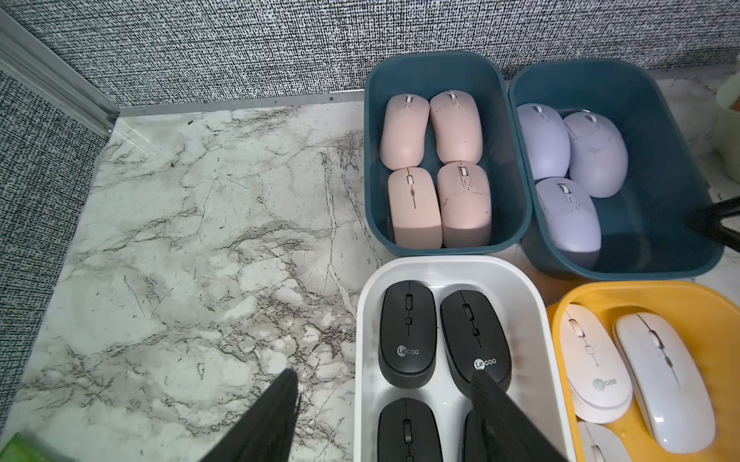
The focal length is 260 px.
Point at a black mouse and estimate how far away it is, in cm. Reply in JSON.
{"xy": [407, 345], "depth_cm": 23.9}
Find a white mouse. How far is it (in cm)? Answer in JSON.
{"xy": [599, 382], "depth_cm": 22.2}
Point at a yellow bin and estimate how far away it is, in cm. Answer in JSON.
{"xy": [669, 300], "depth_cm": 23.9}
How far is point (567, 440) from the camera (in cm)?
17.9
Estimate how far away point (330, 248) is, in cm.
30.9
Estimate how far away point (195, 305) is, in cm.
29.7
